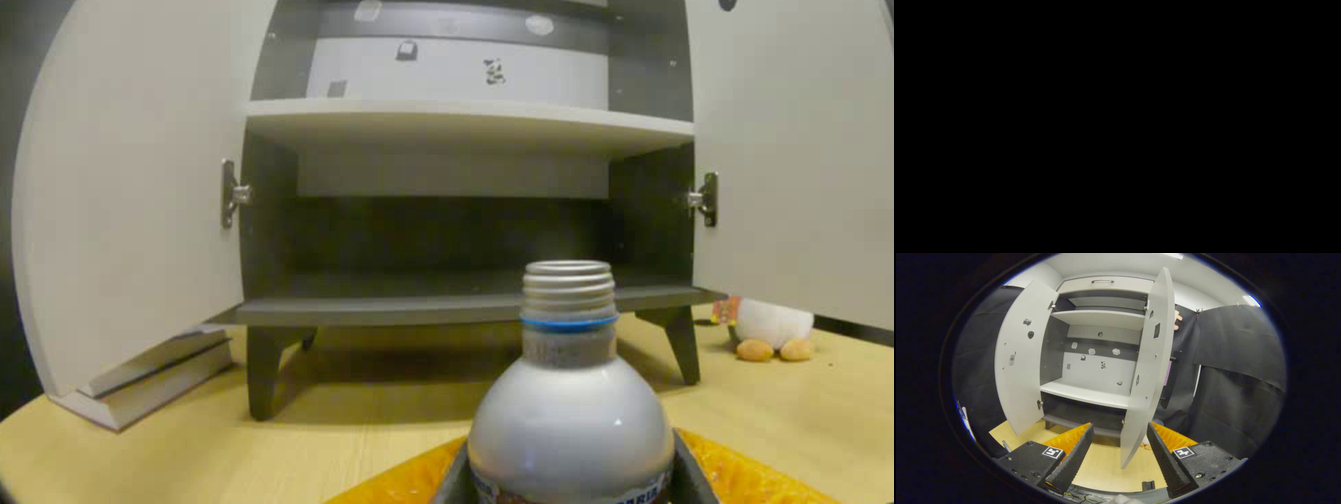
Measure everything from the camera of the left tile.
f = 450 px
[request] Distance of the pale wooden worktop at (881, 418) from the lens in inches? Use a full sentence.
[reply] The pale wooden worktop at (881, 418) appears at a camera distance of 9.4 in.
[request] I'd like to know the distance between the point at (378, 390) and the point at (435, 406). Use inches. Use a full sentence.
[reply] Measured point to point, the point at (378, 390) and the point at (435, 406) are 3.0 in apart.
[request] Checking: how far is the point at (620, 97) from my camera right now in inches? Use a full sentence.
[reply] The point at (620, 97) lies at roughly 23.1 in from the camera.
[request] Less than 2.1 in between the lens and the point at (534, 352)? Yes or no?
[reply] no
